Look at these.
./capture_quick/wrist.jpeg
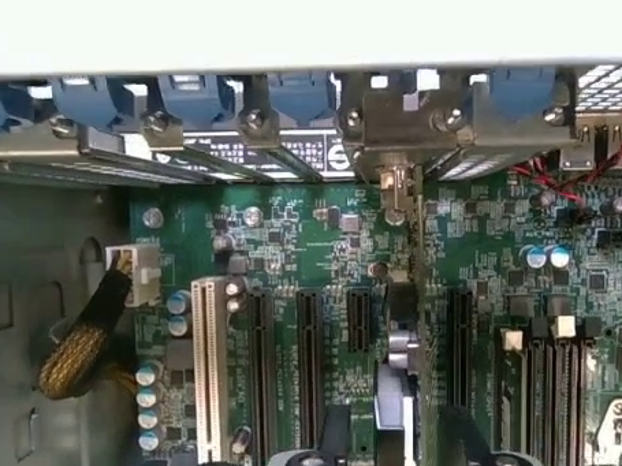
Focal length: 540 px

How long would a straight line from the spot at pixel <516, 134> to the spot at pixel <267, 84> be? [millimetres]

About 50 mm.

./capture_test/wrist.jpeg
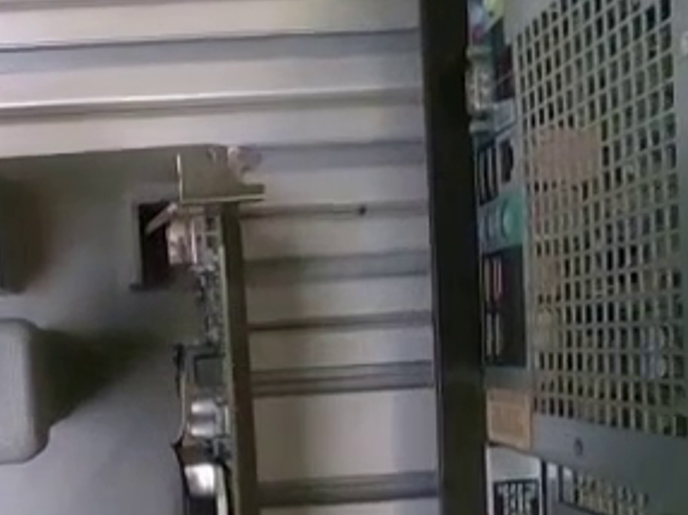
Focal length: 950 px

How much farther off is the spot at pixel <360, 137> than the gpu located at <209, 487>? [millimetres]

Depth difference is 100 mm.

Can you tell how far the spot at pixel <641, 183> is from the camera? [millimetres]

The depth is 222 mm.

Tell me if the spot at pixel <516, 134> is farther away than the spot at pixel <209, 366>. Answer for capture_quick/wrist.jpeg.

no

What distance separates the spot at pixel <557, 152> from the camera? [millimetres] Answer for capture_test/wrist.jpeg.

Roughly 268 mm.

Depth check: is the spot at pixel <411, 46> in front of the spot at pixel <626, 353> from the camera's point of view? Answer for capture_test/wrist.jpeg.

no

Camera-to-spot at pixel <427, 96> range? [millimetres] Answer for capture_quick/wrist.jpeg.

That's 110 mm.

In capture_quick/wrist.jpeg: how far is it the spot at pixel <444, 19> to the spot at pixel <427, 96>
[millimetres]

approx 43 mm

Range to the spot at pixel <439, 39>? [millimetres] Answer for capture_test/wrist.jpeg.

I'd estimate 335 mm.

